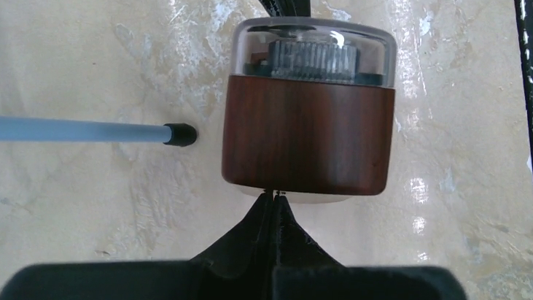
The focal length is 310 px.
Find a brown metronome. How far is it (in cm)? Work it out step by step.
Location: (308, 124)
Edge pixels: (302, 192), (317, 19)
Apparent size = sqrt((317 - 302)^2 + (192 - 19)^2) = 174 px
Actual size ≈ 4.0 cm
Distance from the camera = focal length * actual size / apparent size = 310 * 4.0 / 174 = 7.1 cm
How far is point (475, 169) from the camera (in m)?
0.260
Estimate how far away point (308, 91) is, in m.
0.072
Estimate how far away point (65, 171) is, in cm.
28.2
